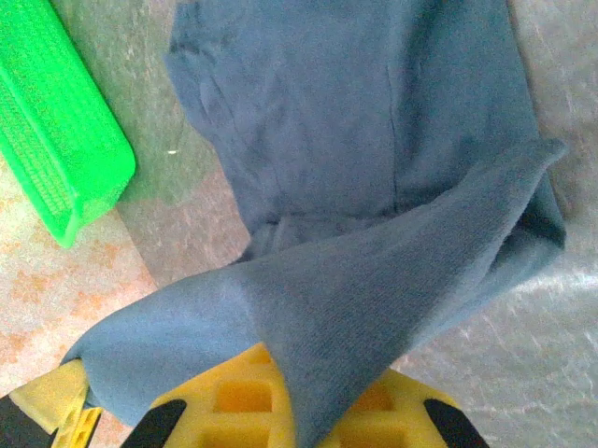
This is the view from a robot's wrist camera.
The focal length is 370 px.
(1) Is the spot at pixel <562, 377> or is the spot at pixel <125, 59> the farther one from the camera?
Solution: the spot at pixel <125, 59>
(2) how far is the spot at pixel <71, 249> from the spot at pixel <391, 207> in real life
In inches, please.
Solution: ~24.6 inches
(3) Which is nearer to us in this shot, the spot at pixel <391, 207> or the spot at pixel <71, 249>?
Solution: the spot at pixel <391, 207>
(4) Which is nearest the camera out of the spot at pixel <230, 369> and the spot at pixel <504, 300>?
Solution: the spot at pixel <230, 369>
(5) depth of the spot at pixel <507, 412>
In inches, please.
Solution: ~9.6 inches
